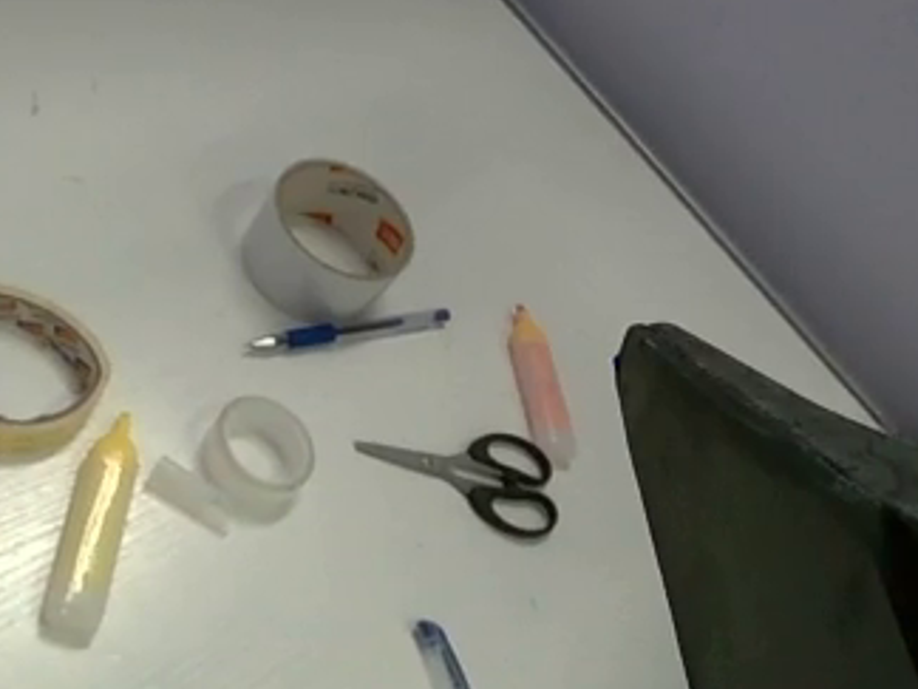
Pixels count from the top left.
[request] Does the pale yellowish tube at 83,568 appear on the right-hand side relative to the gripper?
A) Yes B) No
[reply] B) No
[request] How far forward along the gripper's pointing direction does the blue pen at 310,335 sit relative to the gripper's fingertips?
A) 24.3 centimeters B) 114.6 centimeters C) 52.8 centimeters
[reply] A) 24.3 centimeters
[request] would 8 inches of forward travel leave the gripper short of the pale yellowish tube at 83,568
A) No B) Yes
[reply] A) No
